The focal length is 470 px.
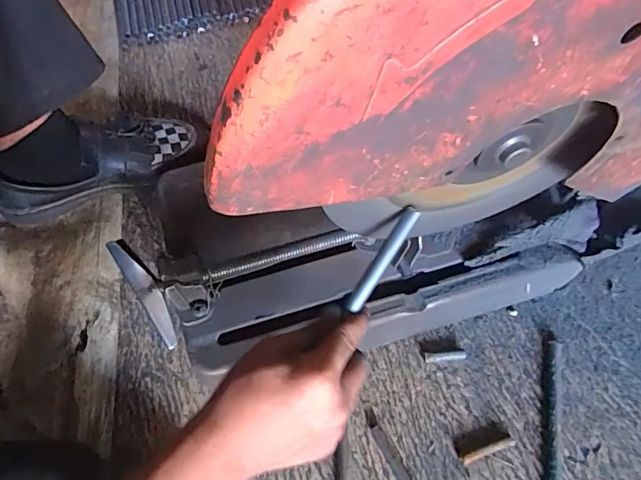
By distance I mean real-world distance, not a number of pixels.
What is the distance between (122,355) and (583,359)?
1.680ft

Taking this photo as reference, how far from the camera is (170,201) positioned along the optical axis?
1.738ft

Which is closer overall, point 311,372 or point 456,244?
point 311,372

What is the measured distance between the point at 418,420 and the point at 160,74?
60.6cm

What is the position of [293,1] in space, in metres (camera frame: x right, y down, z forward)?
(-0.009, -0.082, 0.162)

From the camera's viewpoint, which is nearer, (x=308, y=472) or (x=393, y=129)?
(x=393, y=129)

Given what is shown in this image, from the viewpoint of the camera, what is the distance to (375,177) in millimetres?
246

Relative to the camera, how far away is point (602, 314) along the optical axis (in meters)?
0.563

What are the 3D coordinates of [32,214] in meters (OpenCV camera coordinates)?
(-0.364, -0.033, 0.576)

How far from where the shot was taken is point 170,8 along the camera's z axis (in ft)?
2.416

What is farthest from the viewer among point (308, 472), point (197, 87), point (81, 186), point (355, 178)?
point (197, 87)

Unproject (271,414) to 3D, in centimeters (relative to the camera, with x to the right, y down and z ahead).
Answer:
(-3.0, 10.8, 28.9)

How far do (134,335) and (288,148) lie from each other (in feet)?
1.348

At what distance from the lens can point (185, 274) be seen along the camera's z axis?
43.2 centimetres

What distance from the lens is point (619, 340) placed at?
1.796ft

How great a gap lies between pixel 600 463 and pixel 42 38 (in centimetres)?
68.9

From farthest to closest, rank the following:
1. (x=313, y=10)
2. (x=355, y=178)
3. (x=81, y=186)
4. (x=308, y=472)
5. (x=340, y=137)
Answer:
(x=81, y=186), (x=308, y=472), (x=355, y=178), (x=340, y=137), (x=313, y=10)

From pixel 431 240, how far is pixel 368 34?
0.364 m

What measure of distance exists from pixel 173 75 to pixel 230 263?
1.293 feet

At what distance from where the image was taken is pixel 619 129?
28.7cm

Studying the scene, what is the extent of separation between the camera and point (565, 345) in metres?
0.539

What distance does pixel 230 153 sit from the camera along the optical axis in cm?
20.8

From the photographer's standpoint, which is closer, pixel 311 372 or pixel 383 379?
pixel 311 372
